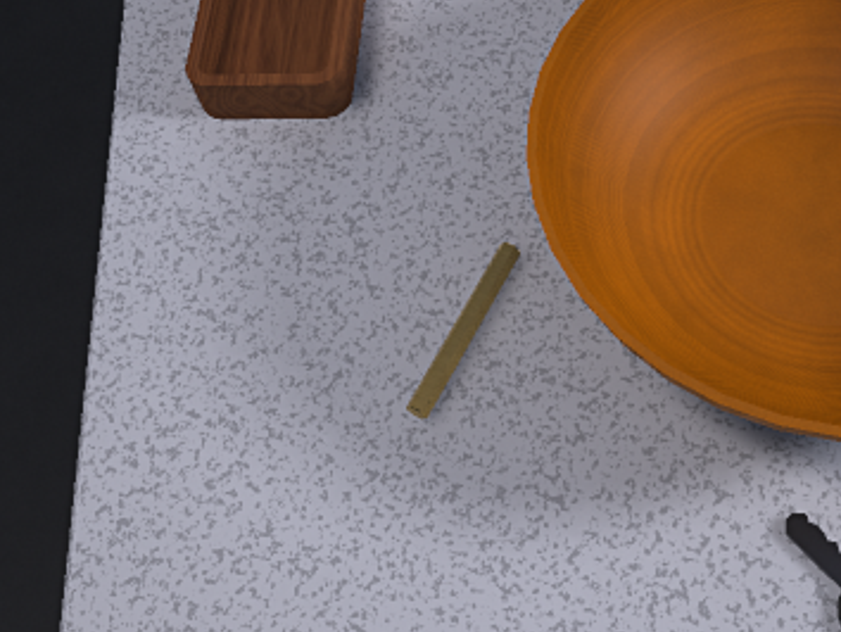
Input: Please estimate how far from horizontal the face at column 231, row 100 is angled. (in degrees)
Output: roughly 90 deg
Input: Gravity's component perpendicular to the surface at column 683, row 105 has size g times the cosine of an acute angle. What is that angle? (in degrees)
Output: roughly 32 deg
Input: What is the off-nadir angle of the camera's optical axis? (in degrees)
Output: roughly 28 deg
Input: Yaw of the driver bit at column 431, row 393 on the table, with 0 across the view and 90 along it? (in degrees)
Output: roughly 61 deg
